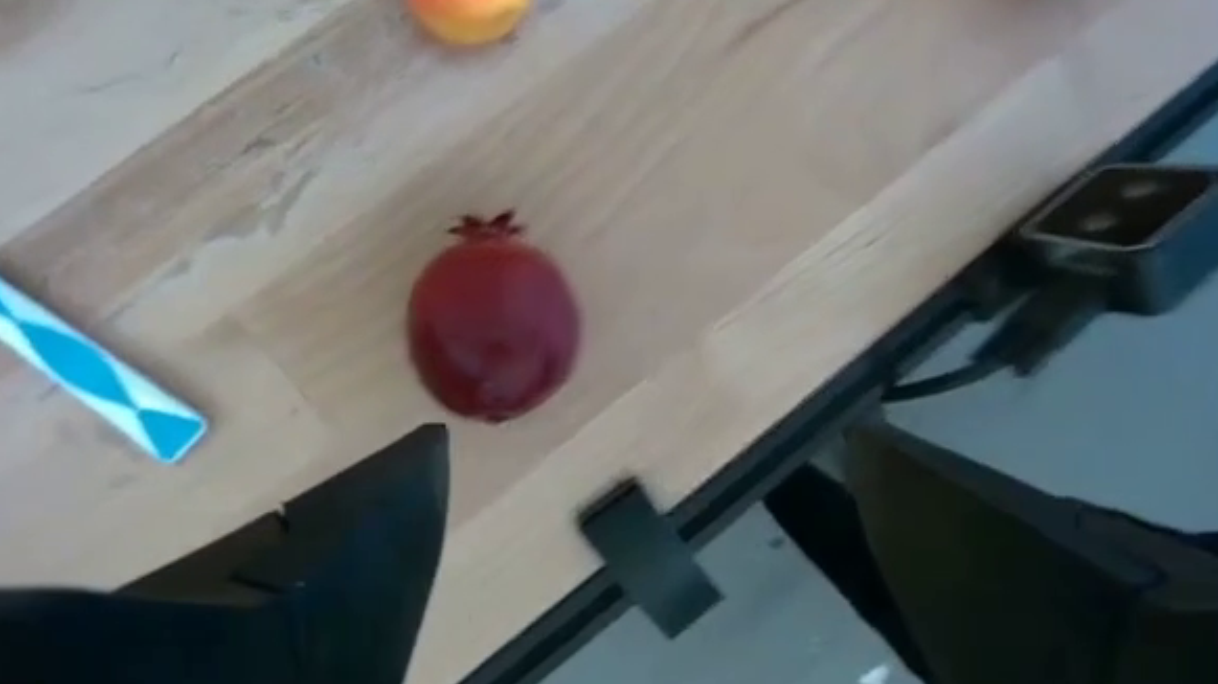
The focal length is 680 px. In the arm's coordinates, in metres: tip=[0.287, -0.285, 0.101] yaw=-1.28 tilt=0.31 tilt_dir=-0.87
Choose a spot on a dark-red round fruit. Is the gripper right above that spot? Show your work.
Dark-red round fruit: pixel (492, 310)
Where the gripper would land: (552, 346)
Gap right in the picture ≈ -0.015 m
Gap up in the picture ≈ 0.011 m
Picture right, in the arm's axes = (cos(yaw), sin(yaw)) = (cos(-1.28), sin(-1.28)) = (0.287, -0.958)
Picture up, in the arm's axes = (-sin(yaw), cos(yaw)) = (0.958, 0.287)
Move = gap right · picture right + gap up · picture up = -0.015 · (0.287, -0.958) + 0.011 · (0.958, 0.287) = (0.006, 0.018) m
Goal = tip + move = (0.287, -0.285) + (0.006, 0.018) = (0.293, -0.267) m
Distance to move = √(0.006² + 0.018²) = 0.019 m
Lined up (within 0.02 m)? 0.019 < 0.02, so yes
